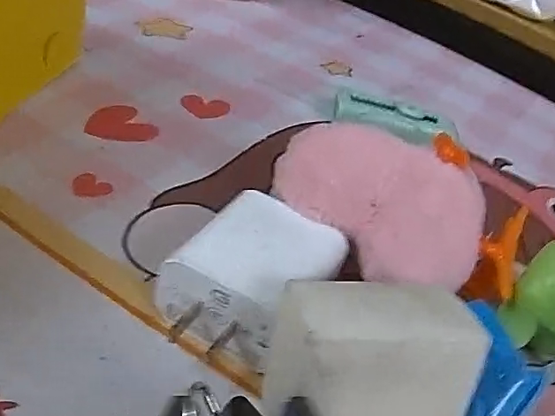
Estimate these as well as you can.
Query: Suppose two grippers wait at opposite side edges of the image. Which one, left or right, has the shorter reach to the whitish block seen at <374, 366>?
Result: Right
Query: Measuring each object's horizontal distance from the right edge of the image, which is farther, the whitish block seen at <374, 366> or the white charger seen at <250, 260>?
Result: The white charger
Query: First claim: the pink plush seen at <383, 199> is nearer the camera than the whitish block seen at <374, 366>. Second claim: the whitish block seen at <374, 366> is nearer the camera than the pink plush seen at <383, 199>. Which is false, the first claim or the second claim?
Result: The first claim
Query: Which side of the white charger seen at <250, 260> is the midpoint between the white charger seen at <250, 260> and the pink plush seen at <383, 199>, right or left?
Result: Right
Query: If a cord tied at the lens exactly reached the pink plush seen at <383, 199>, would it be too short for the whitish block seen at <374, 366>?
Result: No
